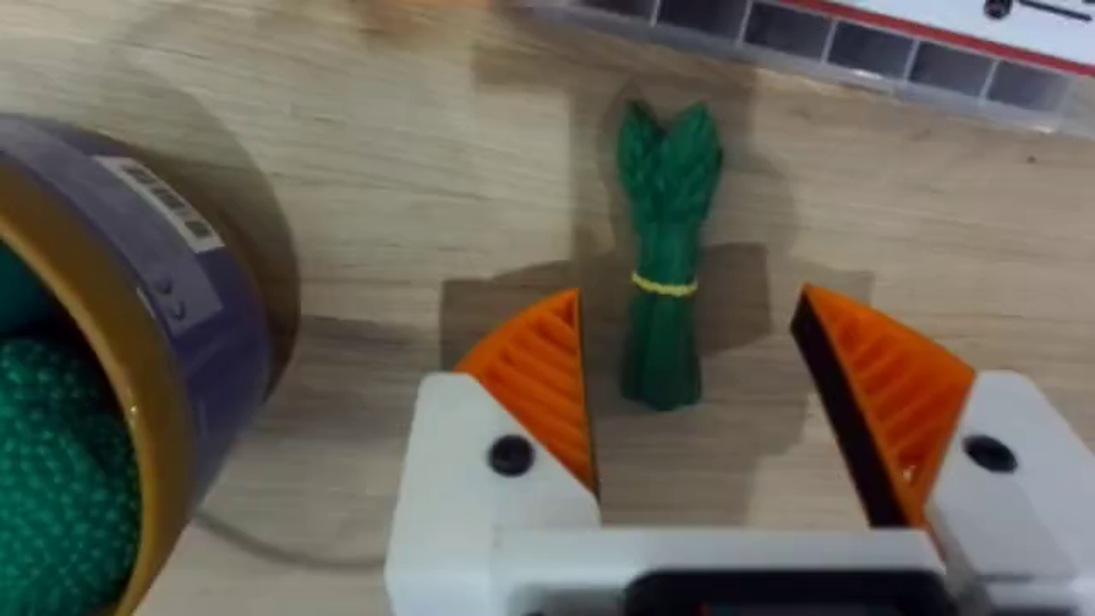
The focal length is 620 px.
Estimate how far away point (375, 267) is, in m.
0.193
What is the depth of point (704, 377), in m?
0.210
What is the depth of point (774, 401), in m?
0.214
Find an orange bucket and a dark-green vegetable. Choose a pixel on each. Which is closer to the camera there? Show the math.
Orange bucket: at (156, 291), depth ≈ 12.4 cm
Dark-green vegetable: at (666, 276), depth ≈ 18.7 cm
Compare the depths: 12.4 < 18.7
Closer: orange bucket
